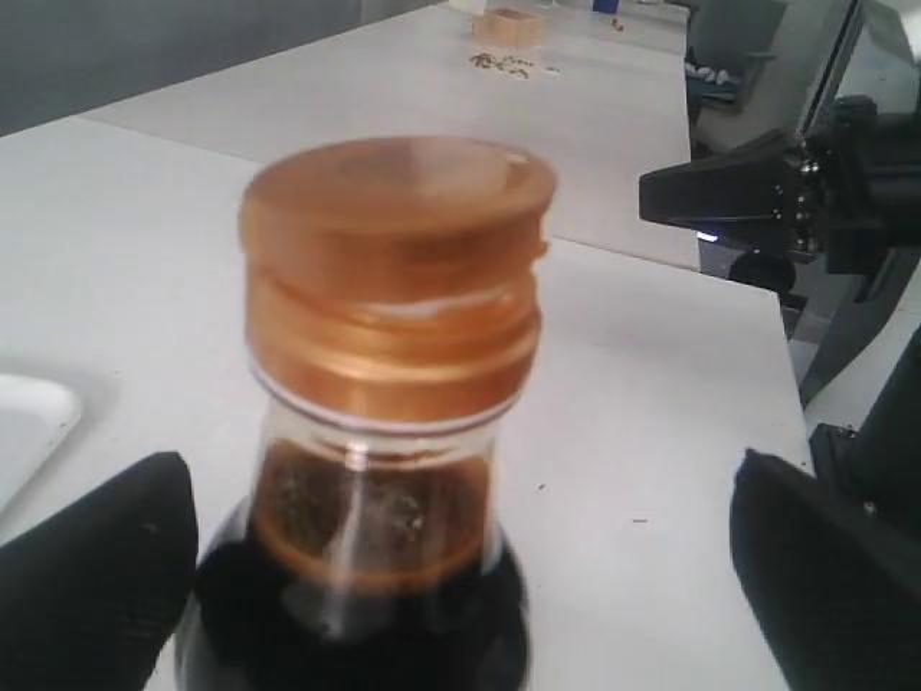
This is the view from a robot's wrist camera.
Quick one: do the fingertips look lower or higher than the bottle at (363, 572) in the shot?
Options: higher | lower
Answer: higher
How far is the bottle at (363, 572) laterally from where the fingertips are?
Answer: left 15 mm
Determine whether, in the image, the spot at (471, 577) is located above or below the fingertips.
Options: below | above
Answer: below
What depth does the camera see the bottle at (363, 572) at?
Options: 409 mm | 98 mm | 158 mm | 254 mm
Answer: 98 mm
